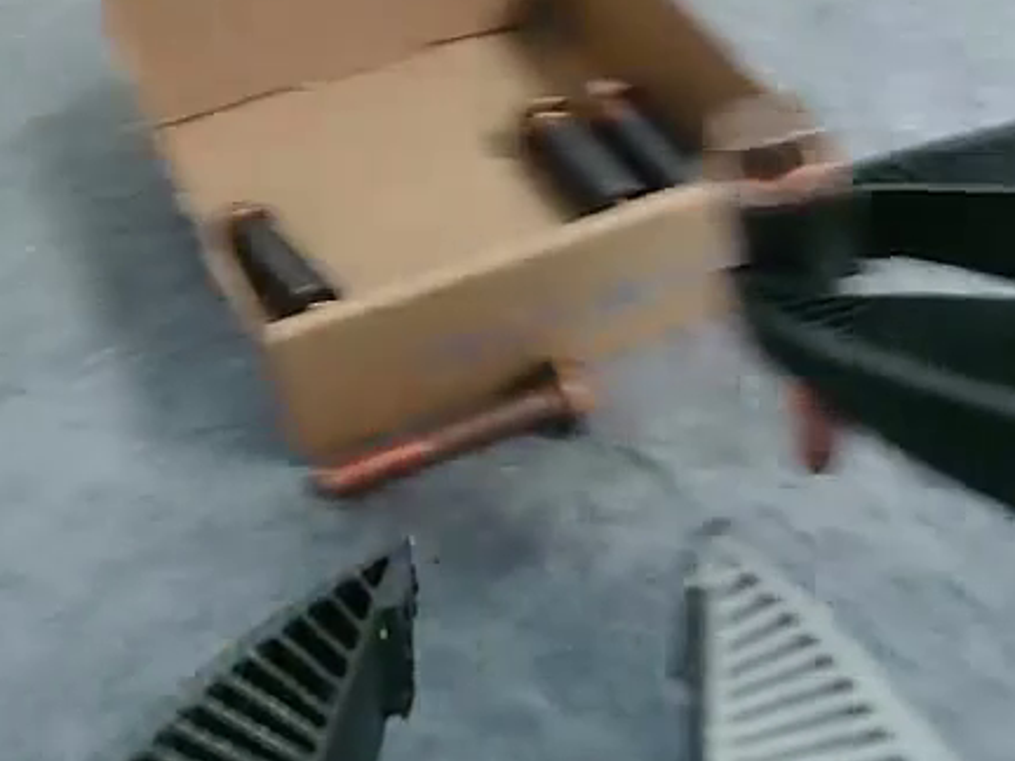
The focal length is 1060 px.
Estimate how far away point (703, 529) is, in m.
0.262
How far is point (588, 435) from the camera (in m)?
0.279
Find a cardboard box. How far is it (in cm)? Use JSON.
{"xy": [339, 78], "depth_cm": 36.8}
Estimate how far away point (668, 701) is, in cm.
23.6
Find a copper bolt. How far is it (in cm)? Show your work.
Pixel: (562, 400)
Opposite edges: (336, 495), (589, 386)
Apparent span = sqrt((589 - 336)^2 + (495 - 386)^2) = 275 px
Actual span: about 7.0 cm
Depth = focal length * actual span / apparent span = 1060 * 7.0 / 275 = 27.0 cm
